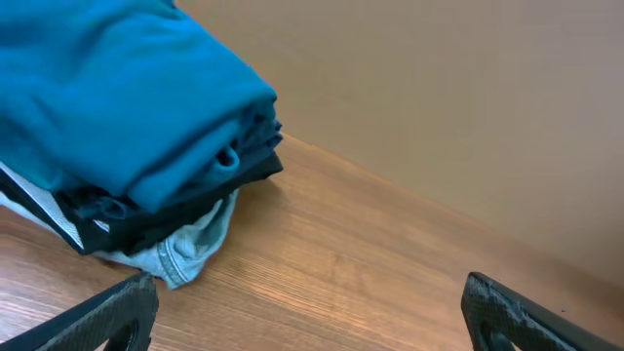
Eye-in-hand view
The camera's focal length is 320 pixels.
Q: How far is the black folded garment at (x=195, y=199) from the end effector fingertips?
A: 20.1 cm
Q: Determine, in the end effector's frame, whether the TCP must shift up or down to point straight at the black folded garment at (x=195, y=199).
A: down
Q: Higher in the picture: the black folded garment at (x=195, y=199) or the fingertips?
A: the black folded garment at (x=195, y=199)
